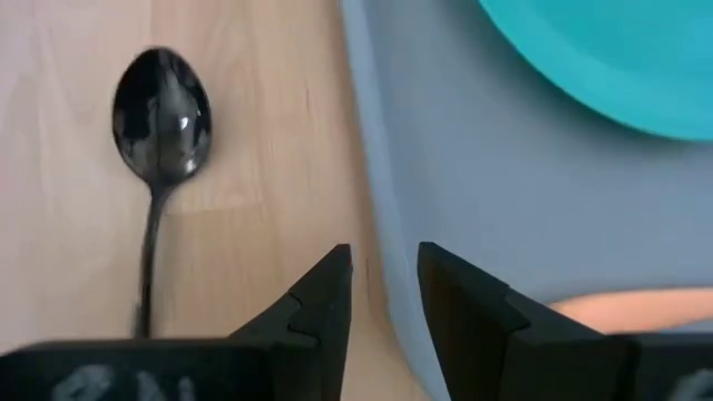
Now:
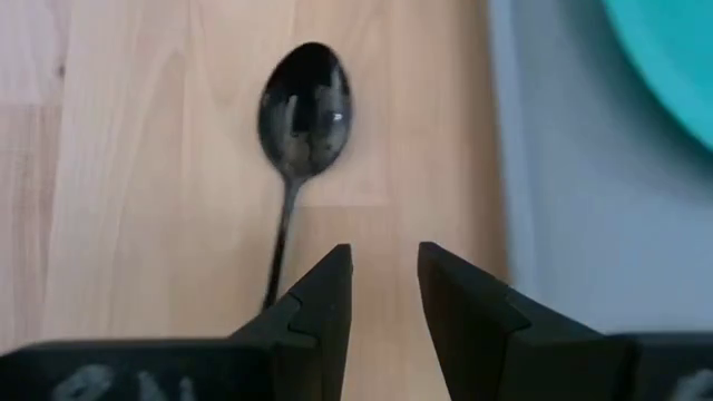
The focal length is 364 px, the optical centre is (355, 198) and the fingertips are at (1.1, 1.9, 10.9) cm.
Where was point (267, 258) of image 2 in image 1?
[135, 271]
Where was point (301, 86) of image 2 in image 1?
[147, 93]
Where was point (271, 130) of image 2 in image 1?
[124, 140]
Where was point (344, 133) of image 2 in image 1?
[204, 136]
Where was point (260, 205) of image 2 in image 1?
[126, 218]
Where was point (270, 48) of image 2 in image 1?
[127, 55]
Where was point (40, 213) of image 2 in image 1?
out of view
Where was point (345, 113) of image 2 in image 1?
[203, 116]
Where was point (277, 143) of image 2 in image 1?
[133, 153]
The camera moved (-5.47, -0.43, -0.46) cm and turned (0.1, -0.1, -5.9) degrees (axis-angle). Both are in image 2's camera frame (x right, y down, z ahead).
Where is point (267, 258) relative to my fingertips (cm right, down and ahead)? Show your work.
In image 1: (135, 271)
Lens distortion: small
With the camera's turn undone = (135, 271) rotated by (-0.1, 0.1, 5.9) degrees = (129, 249)
Parallax in x = 129 - 267 = -138 px
Pixels from centre = 129 - 355 = -226 px
Depth = (focal length × move right - pixels from centre × move ahead) / parallax = (364 × (-5.47) - (-226) × (-0.46)) / (-138) = (-1991.08 - 103.96) / (-138) = -2095.04 / (-138) = 15.2 cm
Right of the camera = (x - centre x) × depth / focal length = (267 - 355) × 15.2 / 364 = -3.7 cm
Down from the camera = (y - centre y) × depth / focal length = (258 - 198) × 15.2 / 364 = 2.5 cm
Offset = (right, down, depth) - fingertips = (-3.7, 2.5, 15.2) - (1.1, 1.9, 10.9) = (-4.8, 0.6, 4.3) cm
Between the fingers? no
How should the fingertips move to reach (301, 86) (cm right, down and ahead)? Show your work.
In image 1: (147, 93)
Lens distortion: small
With the camera's turn undone = (147, 93) rotated by (-0.1, 0.1, 5.9) degrees = (160, 73)
Parallax in x = 160 - 301 = -141 px
Pixels from centre = 160 - 355 = -195 px
Depth = (focal length × move right - pixels from centre × move ahead) / parallax = (364 × (-5.47) - (-195) × (-0.46)) / (-141) = (-1991.08 - 89.7) / (-141) = -2080.78 / (-141) = 14.8 cm
Right of the camera = (x - centre x) × depth / focal length = (301 - 355) × 14.8 / 364 = -2.2 cm
Down from the camera = (y - centre y) × depth / focal length = (86 - 198) × 14.8 / 364 = -4.6 cm
Offset = (right, down, depth) - fingertips = (-2.2, -4.6, 14.8) - (1.1, 1.9, 10.9) = (-3.3, -6.5, 3.9) cm
Between the fingers? no
